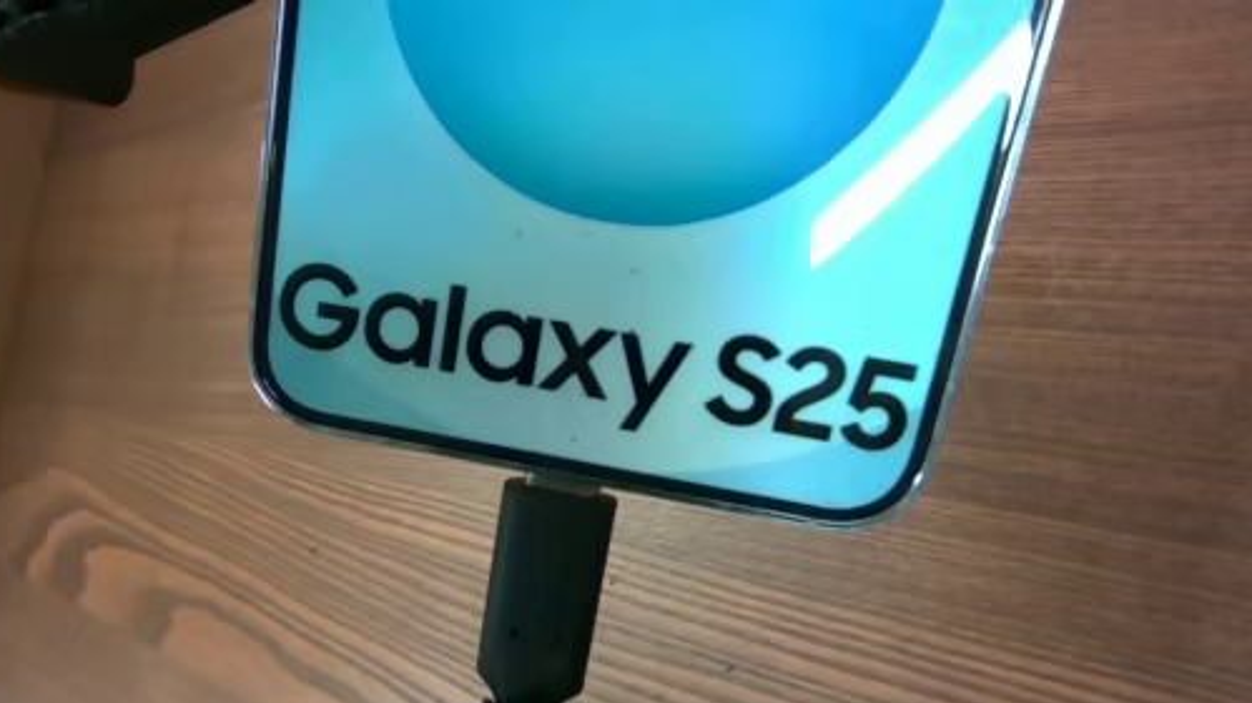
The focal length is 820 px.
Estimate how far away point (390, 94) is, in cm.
7.3
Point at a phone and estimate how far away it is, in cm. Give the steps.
Position in the image: (633, 209)
Edge pixels: (263, 208), (986, 265)
Size in pixels = √((986 − 263)² + (265 − 208)²) = 725 px
Actual size ≈ 6.4 cm
Depth = focal length × actual size / size in pixels = 820 × 6.4 / 725 = 7.2 cm
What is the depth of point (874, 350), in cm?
7.1
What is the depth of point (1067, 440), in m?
0.271
